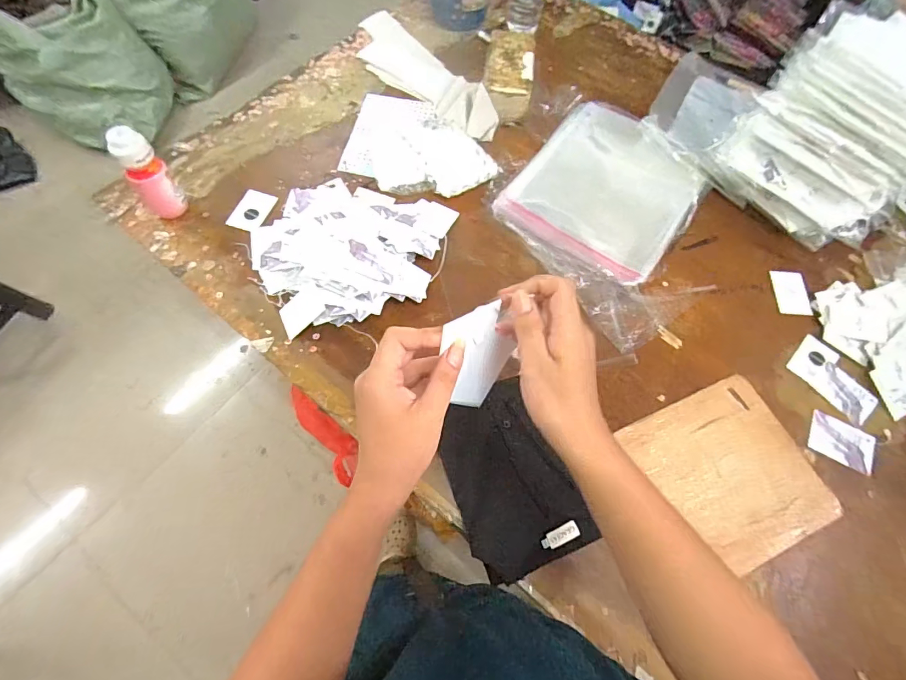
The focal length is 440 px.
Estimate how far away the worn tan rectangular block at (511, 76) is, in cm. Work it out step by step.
Edge pixels: (514, 31), (502, 123)
True size ≈ 20.4 cm
Size in pixels = √((514 - 502)² + (123 - 31)²) = 93 px
Depth = focal length × true size / size in pixels = 440 × 20.4 / 93 = 96.5 cm
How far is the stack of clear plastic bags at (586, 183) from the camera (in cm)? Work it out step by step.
Edge pixels: (543, 146), (671, 242)
True size ≈ 32.4 cm
Size in pixels = √((671 - 543)² + (242 - 146)²) = 160 px
Depth = focal length × true size / size in pixels = 440 × 32.4 / 160 = 89.1 cm
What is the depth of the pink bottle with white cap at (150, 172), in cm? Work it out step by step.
Edge pixels: (114, 126), (175, 219)
True size ≈ 18.9 cm
Size in pixels = √((175 - 114)² + (219 - 126)²) = 111 px
Depth = focal length × true size / size in pixels = 440 × 18.9 / 111 = 74.9 cm
